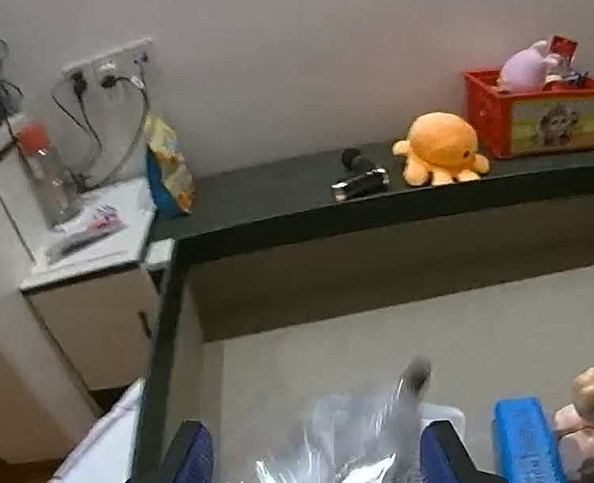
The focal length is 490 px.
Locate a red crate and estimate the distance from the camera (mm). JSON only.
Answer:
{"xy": [546, 114], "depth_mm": 989}

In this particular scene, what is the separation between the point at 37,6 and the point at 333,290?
114.6cm

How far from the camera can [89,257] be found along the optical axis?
957mm

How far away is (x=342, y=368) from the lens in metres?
0.230

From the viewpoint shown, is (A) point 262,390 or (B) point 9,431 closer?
(A) point 262,390

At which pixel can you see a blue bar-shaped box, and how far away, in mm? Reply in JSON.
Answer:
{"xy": [534, 466], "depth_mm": 146}

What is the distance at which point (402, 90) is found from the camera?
1.175 metres

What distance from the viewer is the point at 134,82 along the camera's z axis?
1091 mm

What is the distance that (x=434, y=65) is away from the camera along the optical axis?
45.01 inches

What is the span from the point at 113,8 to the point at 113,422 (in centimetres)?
107.3

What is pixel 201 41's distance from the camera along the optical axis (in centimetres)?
108.0

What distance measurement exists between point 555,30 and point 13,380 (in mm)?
1560

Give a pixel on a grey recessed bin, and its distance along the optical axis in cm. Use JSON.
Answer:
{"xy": [482, 324], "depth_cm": 23.6}

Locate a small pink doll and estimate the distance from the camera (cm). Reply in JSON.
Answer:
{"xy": [585, 419], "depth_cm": 14.3}

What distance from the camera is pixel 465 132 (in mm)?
944

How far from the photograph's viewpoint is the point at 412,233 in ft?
0.843

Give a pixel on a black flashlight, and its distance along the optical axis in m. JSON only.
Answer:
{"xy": [359, 181], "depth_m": 0.994}

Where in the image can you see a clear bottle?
(348, 466)

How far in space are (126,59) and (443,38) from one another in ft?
2.521

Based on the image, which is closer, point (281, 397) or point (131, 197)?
point (281, 397)

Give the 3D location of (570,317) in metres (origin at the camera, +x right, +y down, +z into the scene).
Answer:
(0.144, 0.037, 0.227)

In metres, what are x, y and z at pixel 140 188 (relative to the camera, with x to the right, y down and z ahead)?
(-0.385, -0.137, 1.163)
